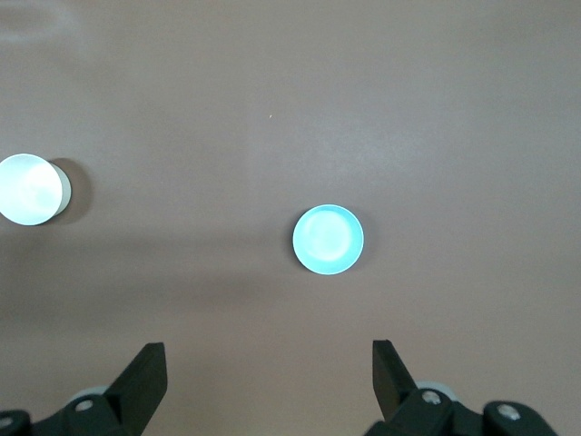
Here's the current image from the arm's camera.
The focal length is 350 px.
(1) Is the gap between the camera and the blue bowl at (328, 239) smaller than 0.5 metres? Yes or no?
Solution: No.
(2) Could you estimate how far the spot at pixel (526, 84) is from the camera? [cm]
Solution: 60.9 centimetres.
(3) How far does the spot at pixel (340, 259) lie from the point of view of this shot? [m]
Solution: 0.629 metres.
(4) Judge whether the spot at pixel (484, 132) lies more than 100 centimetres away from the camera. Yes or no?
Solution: No.
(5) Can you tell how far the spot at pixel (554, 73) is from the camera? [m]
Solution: 0.607 metres.
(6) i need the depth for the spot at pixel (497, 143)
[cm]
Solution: 62.0 centimetres.
